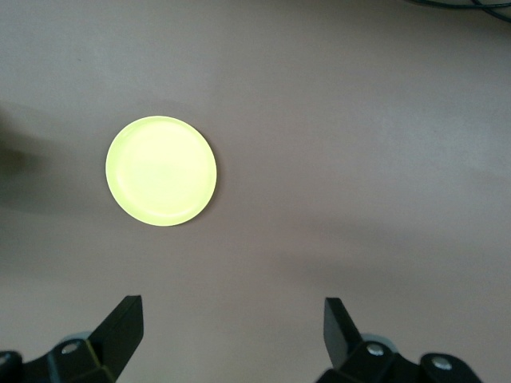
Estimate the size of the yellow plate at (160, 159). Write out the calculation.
True size ~ 18.4 cm
Edge pixels: (105, 170), (215, 170)
Size in pixels = 215 - 105 = 110 px
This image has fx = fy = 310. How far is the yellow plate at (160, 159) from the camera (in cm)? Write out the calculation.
Depth = focal length * true size / size in pixels = 310 * 18.4 / 110 = 51.9 cm
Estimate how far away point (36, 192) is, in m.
0.529
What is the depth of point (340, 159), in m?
0.523
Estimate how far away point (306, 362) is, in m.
0.581
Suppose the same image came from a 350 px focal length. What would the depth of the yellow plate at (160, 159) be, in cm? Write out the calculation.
Depth = focal length * true size / size in pixels = 350 * 18.4 / 110 = 58.5 cm
